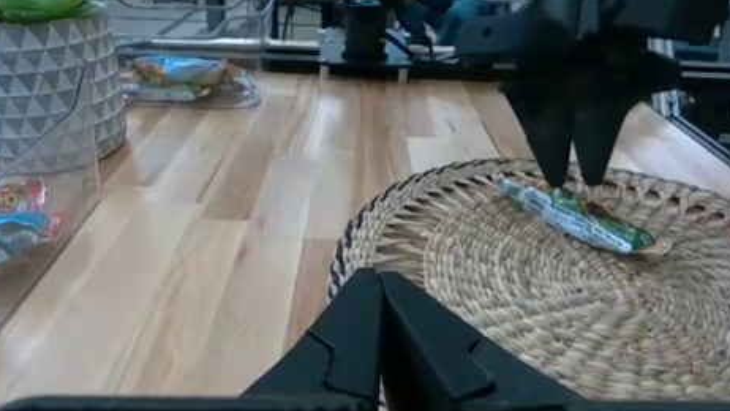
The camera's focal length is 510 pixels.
**Question:** How far away from the viewer does the spot at x=650, y=65 sit? (in cm) Roughly is fine.
**Answer:** 38 cm

**Question:** How far away from the viewer does the spot at x=681, y=380 sit? (in cm) Roughly is fine.
**Answer:** 28 cm

**Question:** How far away from the viewer does the spot at x=95, y=288 sit? (in cm) Roughly is fine.
**Answer:** 32 cm

**Question:** How far away from the viewer does the spot at x=81, y=372 sit? (in cm) Roughly is fine.
**Answer:** 26 cm

